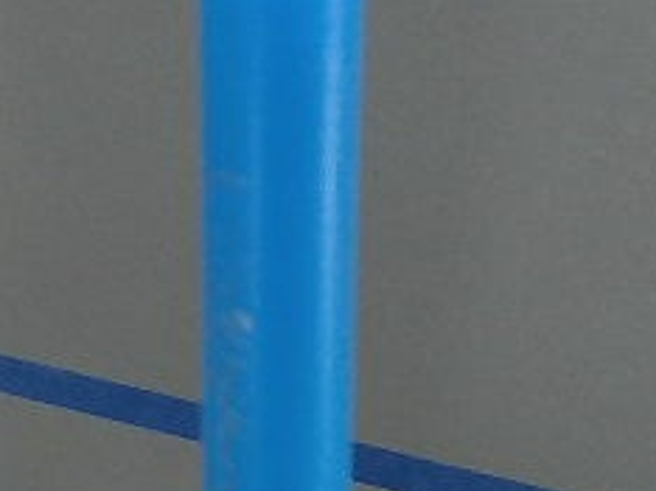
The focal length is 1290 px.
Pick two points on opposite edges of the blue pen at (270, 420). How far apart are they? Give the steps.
Actual size ≈ 1.4 cm
Edge pixels: (206, 420), (351, 420)
Apparent size = 351 - 206 = 145 px
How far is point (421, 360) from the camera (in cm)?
32.8
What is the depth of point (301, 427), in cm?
11.8
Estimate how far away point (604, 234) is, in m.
0.320
